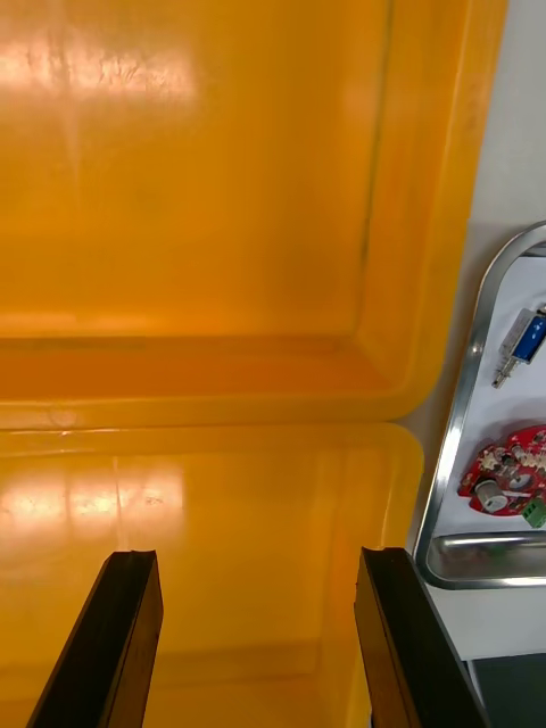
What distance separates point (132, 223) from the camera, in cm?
About 23.0 centimetres from the camera.
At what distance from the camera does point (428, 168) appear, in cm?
Depth: 18.3 centimetres.
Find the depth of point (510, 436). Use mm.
304 millimetres.
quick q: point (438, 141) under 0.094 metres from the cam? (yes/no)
No.
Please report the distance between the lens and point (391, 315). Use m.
0.222 metres.
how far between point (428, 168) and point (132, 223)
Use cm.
They're about 14.4 centimetres apart.
